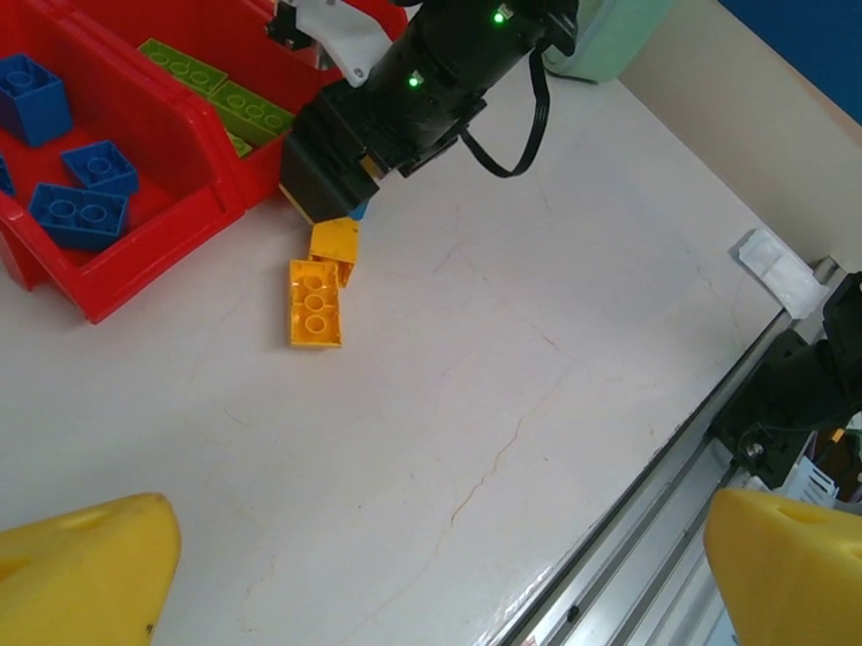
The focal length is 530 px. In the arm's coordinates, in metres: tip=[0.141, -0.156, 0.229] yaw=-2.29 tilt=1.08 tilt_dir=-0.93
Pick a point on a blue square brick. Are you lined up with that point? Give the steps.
Blue square brick: pixel (34, 104)
Where the gripper would land if it went straight down: (281, 621)
Gap right in the image ≈ -0.199 m
Gap up in the image ≈ 0.273 m
Image right, in the arm's axes = (cos(yaw), sin(yaw)) = (cos(-2.29), sin(-2.29)) = (-0.659, -0.752)
Image up, in the arm's axes = (-sin(yaw), cos(yaw)) = (0.752, -0.659)
Move = gap right × image right + gap up × image up = -0.199 × (-0.659, -0.752) + 0.273 × (0.752, -0.659) = (0.336, -0.030) m
Goal = tip + move = (0.141, -0.156) + (0.336, -0.030) = (0.477, -0.186) m
Distance to move = √(0.336² + (-0.030)²) = 0.337 m
Lined up (within 0.02 m)? 0.337 ≥ 0.02, so no
